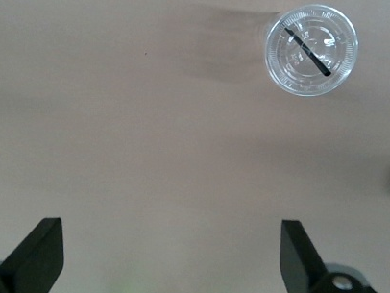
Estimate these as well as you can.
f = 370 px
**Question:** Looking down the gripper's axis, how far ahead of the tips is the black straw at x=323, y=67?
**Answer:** 0.205 m

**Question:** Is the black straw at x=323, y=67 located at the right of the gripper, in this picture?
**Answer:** Yes

